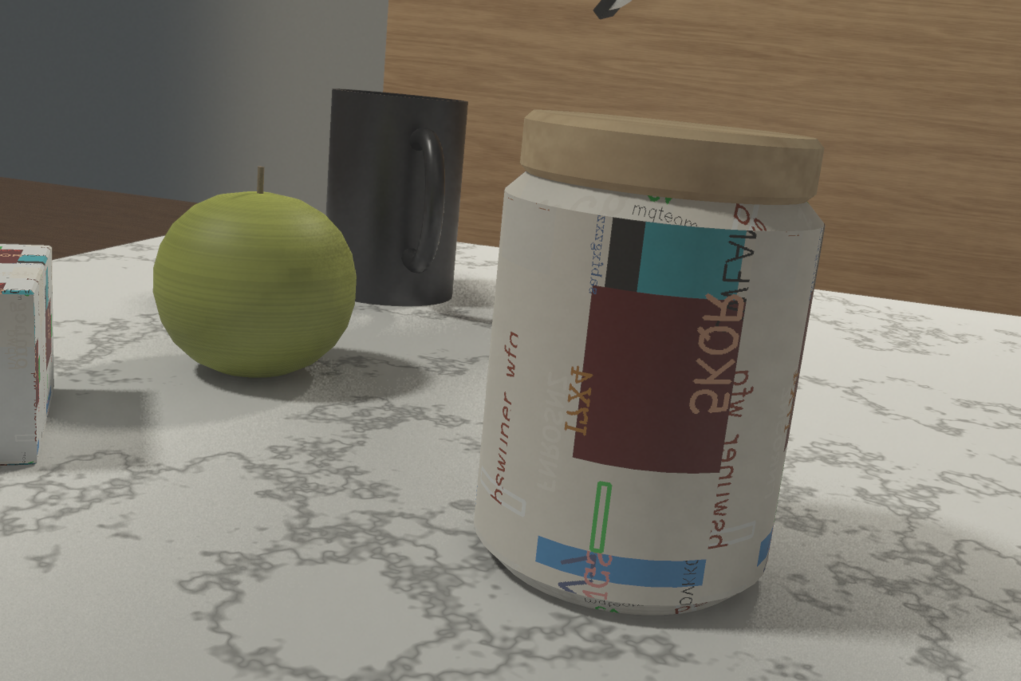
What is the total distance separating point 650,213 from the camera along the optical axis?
0.720 feet

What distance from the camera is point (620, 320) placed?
0.224 meters

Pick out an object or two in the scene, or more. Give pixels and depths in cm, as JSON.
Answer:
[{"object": "mug", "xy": [395, 192], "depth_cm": 53.0}]

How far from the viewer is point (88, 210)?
4.972 m

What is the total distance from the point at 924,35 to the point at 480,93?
1.409ft

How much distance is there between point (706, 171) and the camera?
21.8 cm

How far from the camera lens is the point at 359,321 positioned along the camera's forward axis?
50.5 cm

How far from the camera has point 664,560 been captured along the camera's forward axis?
0.237 metres

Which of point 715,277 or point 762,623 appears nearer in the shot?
point 715,277

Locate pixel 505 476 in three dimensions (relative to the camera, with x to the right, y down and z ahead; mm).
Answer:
(-1, 34, 251)

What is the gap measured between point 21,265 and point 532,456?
0.182m

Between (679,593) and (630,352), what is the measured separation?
0.061 meters

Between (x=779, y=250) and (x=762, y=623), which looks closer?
(x=779, y=250)

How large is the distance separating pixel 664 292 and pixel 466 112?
35.3 centimetres

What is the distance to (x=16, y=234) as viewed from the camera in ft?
13.732

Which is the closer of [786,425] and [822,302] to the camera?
[786,425]

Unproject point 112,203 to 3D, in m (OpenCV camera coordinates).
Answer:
(-2.056, -0.706, 5.239)

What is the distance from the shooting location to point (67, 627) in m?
0.219
